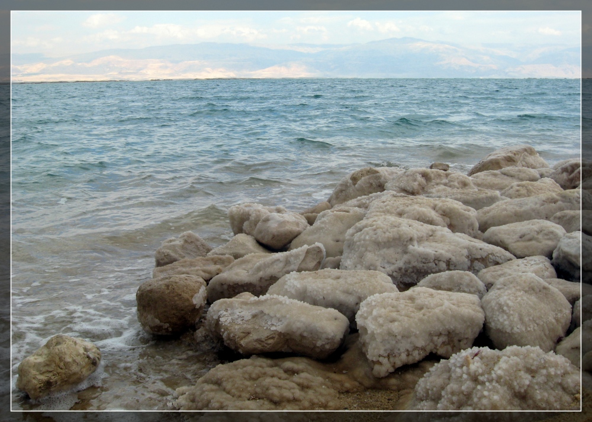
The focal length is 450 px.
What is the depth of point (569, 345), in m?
1.98
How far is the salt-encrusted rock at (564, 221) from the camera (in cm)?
335.0
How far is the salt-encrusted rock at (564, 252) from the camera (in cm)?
270.3
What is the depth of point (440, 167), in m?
6.86
